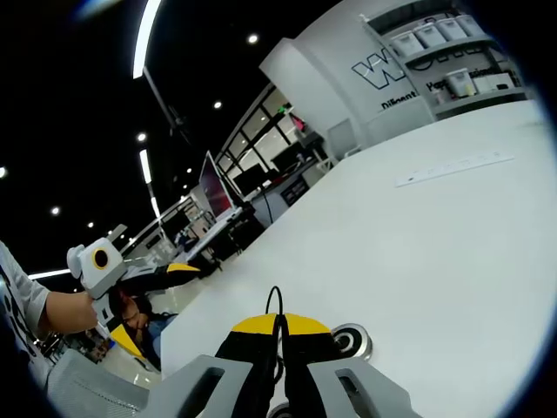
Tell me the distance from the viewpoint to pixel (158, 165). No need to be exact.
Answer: 313 cm
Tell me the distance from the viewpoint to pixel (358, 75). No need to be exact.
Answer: 161 cm
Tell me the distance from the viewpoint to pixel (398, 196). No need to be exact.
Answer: 29 cm
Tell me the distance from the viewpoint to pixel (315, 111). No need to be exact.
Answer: 208 cm
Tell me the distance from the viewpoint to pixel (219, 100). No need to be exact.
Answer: 276 cm
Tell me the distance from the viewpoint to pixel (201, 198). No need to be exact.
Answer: 484 cm
